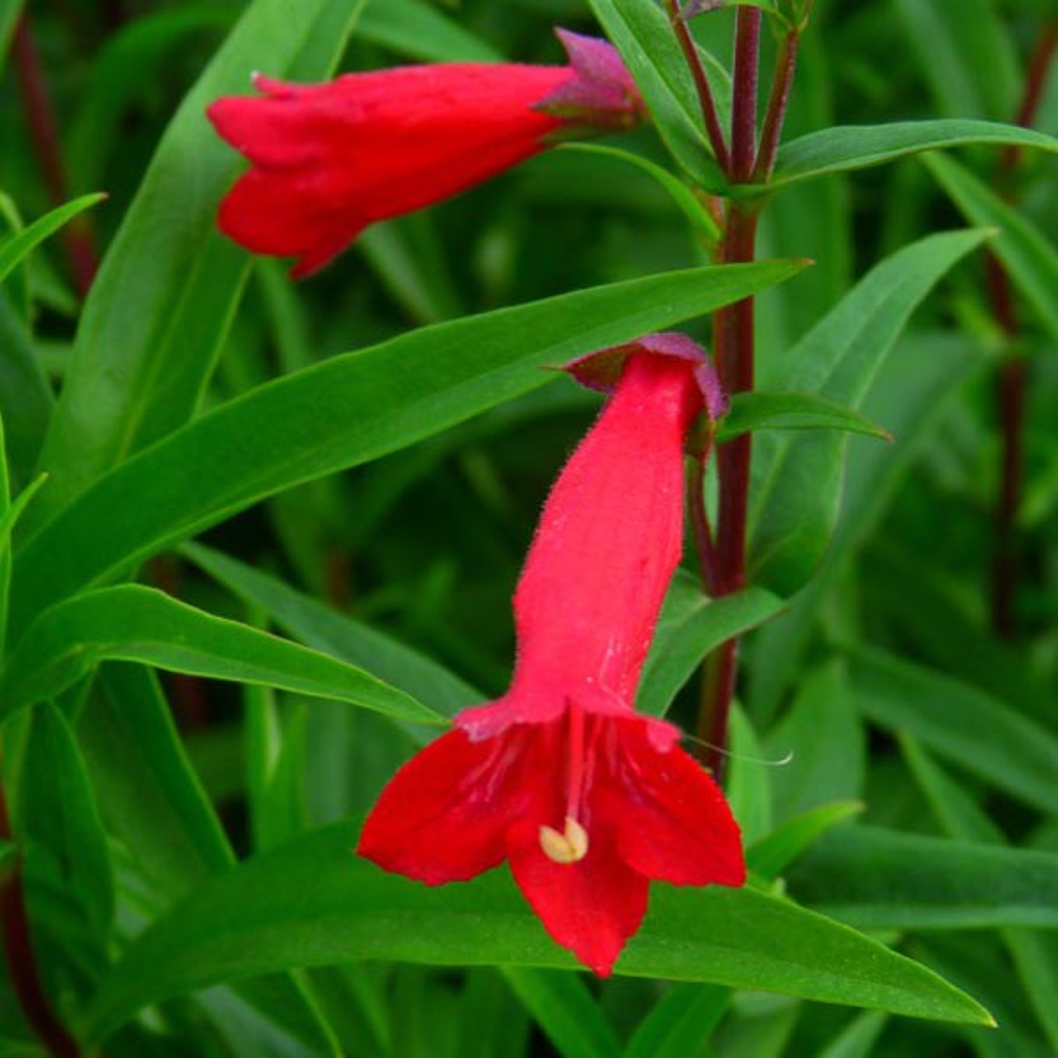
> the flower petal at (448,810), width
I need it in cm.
0.8 centimetres
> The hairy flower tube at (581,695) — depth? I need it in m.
0.165 metres
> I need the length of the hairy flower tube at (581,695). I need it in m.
0.036 metres
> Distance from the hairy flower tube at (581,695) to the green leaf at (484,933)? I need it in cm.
2.5 centimetres
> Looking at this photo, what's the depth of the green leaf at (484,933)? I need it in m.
0.182 metres
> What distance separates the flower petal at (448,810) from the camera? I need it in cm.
17.0 centimetres
